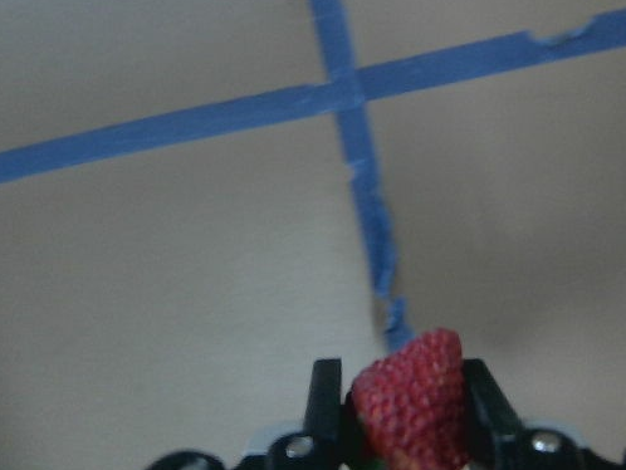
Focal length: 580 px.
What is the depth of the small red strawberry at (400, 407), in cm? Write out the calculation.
Physical size ≈ 2.5 cm
Opposite edges: (355, 407), (464, 407)
Size in the image = 464 - 355 = 109 px
Distance from the camera = focal length · physical size / size in the image = 580 · 2.5 / 109 = 13.3 cm
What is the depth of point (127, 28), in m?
0.184
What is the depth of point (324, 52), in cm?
17.3
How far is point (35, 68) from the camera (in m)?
0.191
